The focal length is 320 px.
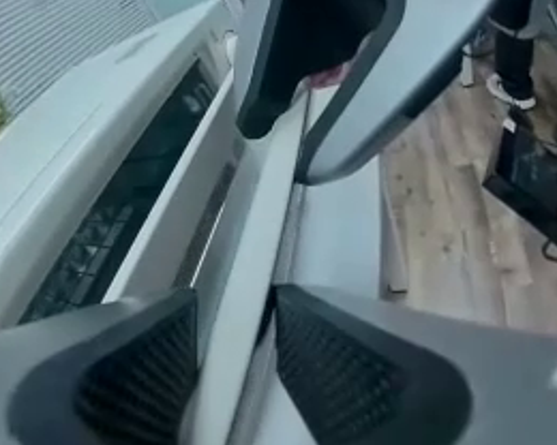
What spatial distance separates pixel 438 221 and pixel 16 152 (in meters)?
1.235

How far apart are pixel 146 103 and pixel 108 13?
1.358 metres

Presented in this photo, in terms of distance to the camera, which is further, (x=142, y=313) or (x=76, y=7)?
(x=76, y=7)

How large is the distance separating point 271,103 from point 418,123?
1517mm

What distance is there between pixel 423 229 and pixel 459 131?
20.68 inches

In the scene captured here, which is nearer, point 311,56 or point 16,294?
point 16,294

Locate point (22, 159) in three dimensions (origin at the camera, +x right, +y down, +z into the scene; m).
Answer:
(-0.163, -0.031, 0.167)

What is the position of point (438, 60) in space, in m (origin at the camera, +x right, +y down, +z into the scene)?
(0.052, -0.047, 0.090)

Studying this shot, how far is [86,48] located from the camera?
983mm

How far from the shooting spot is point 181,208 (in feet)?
0.476

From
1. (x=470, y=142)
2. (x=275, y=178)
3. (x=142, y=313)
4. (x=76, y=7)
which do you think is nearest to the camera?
(x=142, y=313)

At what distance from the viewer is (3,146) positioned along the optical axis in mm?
221

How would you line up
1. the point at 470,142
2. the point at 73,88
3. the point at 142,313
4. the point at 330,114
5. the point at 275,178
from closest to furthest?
the point at 142,313 → the point at 330,114 → the point at 275,178 → the point at 73,88 → the point at 470,142

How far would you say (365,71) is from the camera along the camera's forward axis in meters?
0.101

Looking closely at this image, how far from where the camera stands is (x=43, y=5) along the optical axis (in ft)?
2.567

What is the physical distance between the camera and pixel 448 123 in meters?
1.378

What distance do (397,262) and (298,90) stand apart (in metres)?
0.886

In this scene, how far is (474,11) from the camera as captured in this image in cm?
7.9

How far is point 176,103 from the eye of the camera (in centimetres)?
27.5

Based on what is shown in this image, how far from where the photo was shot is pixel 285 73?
0.138m

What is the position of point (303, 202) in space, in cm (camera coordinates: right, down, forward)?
(3.2, -2.6, 43.2)

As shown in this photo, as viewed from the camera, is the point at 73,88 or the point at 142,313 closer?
the point at 142,313
